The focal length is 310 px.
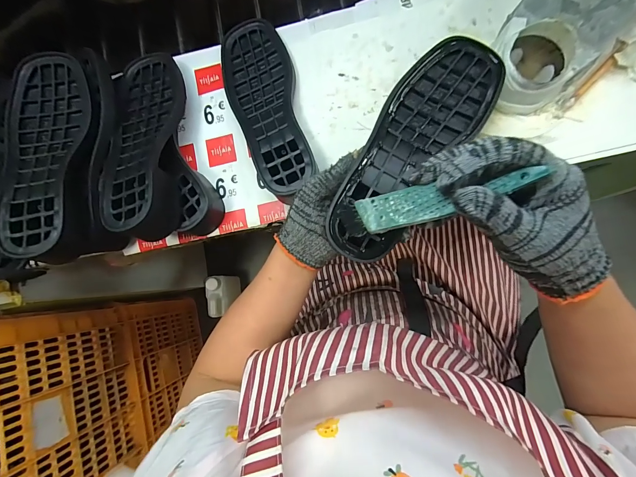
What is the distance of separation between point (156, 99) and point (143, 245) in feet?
0.627

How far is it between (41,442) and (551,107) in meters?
0.958

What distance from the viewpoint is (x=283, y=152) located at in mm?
368

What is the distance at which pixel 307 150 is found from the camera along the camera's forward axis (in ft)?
1.157

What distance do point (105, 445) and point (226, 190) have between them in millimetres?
687

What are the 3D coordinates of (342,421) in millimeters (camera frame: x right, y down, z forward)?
(18, 133, 223)

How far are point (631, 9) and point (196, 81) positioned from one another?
481 mm

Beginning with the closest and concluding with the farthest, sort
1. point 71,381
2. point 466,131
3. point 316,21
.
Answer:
point 466,131
point 316,21
point 71,381

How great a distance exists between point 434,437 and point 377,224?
0.499 feet

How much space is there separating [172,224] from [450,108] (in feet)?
1.059

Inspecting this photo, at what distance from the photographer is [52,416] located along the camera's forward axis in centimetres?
58.7

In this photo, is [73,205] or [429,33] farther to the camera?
[429,33]

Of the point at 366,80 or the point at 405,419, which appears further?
the point at 366,80

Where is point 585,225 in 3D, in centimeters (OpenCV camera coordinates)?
(16.1, -0.8, 18.8)

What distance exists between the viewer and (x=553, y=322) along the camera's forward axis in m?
0.272

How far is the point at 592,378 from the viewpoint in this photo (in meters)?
0.267

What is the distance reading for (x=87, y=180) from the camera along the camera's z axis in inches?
13.95

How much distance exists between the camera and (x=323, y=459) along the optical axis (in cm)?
20.0

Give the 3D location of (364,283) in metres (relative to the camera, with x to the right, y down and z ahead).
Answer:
(0.073, 0.070, 0.483)

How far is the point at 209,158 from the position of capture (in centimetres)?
42.0

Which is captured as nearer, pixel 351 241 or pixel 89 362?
pixel 351 241

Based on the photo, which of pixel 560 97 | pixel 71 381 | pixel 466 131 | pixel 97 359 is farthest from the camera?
pixel 97 359

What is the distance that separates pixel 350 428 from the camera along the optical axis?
8.55 inches
